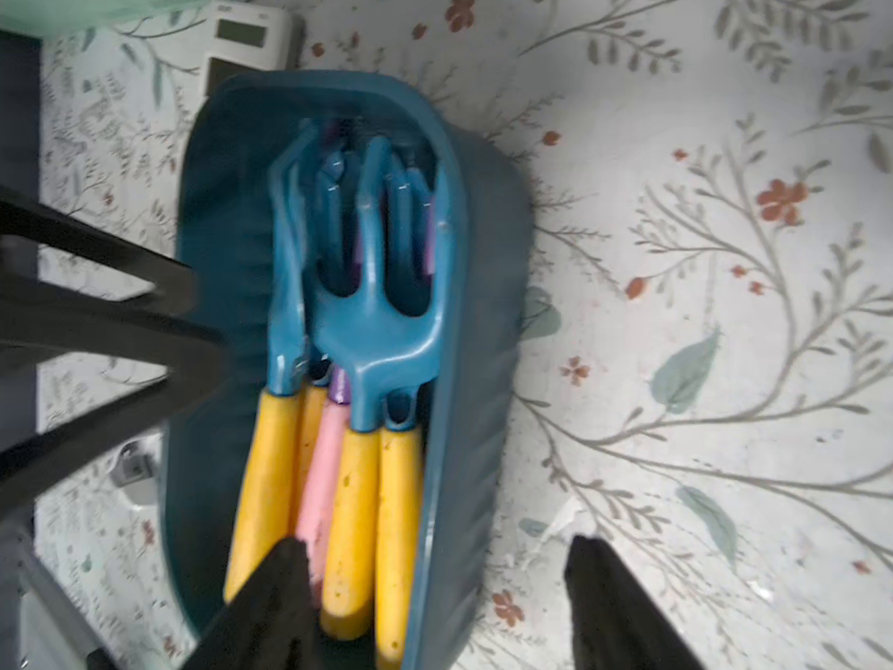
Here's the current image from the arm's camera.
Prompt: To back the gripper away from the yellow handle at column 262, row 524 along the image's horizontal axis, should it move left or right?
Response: Right.

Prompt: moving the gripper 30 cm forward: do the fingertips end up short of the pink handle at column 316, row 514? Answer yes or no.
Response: No.

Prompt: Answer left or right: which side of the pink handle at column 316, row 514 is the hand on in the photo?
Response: Right.

